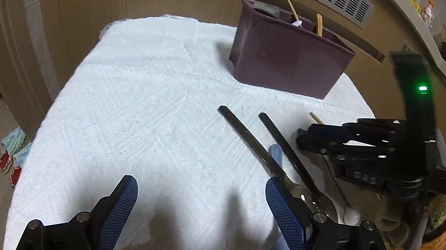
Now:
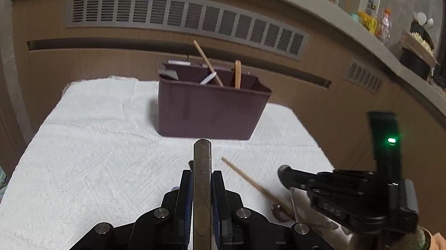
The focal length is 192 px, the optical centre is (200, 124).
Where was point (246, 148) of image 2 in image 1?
[324, 107]
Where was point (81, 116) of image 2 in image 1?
[133, 55]
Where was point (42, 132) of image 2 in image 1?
[80, 74]
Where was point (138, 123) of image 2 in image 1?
[210, 66]
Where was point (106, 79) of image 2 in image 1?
[159, 18]
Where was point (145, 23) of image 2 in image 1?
out of view
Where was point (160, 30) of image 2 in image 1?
out of view
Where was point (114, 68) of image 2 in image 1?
[169, 7]
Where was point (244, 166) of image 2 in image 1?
hidden
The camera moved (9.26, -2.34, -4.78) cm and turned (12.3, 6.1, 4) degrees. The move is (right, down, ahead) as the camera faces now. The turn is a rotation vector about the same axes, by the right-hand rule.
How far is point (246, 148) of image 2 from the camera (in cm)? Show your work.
Same point in image 1: (324, 107)
Lens distortion: too large to triangulate
Estimated depth ≈ 34.1 cm
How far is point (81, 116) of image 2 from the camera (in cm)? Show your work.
Same point in image 1: (133, 55)
Lens distortion: too large to triangulate
Estimated depth ≈ 31.2 cm
